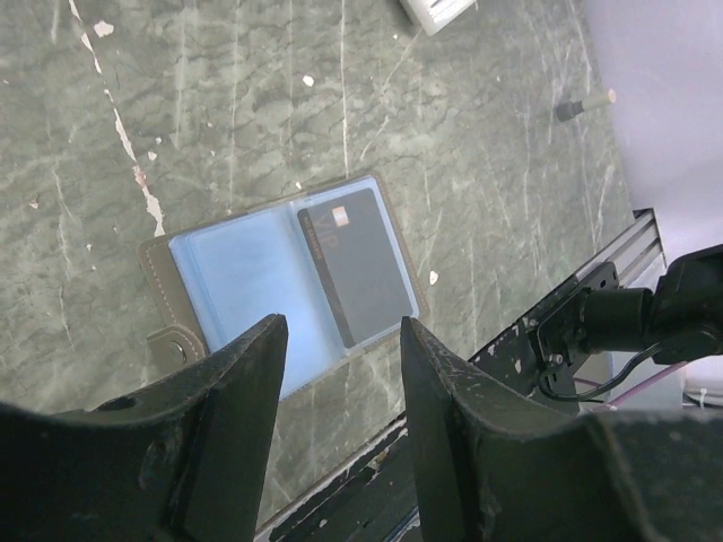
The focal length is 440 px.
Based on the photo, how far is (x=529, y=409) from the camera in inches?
2.92

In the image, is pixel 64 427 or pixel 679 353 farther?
pixel 679 353

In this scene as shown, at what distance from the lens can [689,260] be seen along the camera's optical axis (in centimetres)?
38.3

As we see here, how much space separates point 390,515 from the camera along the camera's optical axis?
0.281 meters

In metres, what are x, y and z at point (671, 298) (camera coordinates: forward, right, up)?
(0.366, 0.260, -0.021)

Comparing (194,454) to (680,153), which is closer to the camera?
(194,454)

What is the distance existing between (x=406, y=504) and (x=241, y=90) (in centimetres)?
27.5

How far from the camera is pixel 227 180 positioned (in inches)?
9.21

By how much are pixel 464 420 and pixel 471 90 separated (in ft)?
1.216

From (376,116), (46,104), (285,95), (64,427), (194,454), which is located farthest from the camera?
(376,116)

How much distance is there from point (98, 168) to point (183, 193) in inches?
1.48

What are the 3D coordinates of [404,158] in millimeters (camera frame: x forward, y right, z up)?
(321, 32, 84)

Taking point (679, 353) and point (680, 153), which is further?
point (680, 153)

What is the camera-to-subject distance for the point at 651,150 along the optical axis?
61.7cm

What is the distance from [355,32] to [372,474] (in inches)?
11.57

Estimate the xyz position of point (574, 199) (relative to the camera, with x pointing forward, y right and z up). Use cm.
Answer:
(49.1, 23.9, 8.3)

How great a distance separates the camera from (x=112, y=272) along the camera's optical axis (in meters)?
0.195

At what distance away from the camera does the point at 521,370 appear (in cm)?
39.1

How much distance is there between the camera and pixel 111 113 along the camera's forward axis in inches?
7.90

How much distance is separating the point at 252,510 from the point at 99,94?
19.0 centimetres

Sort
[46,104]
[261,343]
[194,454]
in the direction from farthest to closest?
[46,104]
[261,343]
[194,454]

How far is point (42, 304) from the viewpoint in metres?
0.178

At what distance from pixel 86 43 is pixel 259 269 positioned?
0.128 meters
